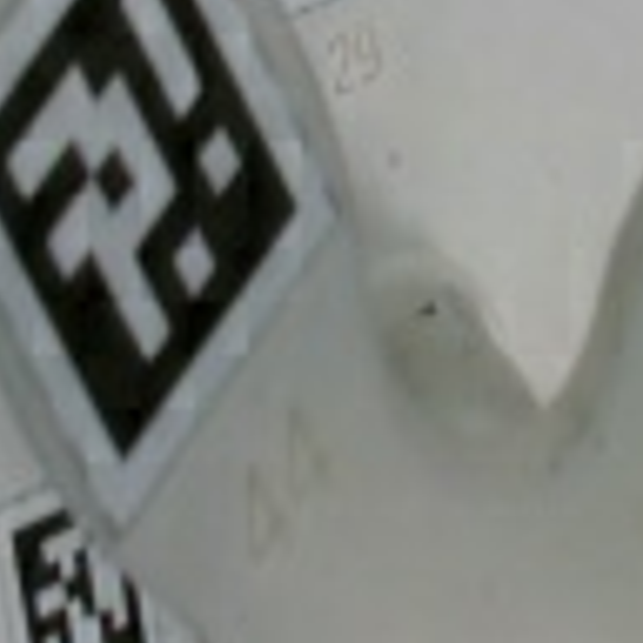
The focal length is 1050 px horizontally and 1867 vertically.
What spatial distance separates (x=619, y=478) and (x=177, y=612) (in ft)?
0.132

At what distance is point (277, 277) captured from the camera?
0.094m

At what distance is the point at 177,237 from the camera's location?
94 millimetres

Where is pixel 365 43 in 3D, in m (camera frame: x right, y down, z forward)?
(0.008, -0.029, 0.198)

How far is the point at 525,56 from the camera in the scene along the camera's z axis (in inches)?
7.75

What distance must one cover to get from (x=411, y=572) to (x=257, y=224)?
22 millimetres

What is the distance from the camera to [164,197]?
9.4 centimetres

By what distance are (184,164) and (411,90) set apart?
110 millimetres

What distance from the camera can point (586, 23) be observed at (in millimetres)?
196

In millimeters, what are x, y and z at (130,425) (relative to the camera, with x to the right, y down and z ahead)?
(-16, 5, 96)

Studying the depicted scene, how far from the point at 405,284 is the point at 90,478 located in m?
0.107

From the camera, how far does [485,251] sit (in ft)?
0.657

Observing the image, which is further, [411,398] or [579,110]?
[579,110]

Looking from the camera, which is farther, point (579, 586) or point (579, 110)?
point (579, 110)

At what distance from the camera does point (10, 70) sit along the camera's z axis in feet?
0.308

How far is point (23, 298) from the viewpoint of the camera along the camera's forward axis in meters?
0.095

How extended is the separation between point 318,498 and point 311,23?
0.361 feet

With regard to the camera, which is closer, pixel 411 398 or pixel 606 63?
pixel 411 398

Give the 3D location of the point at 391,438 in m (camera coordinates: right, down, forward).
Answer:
(0.006, 0.006, 0.095)

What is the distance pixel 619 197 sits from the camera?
19.8cm
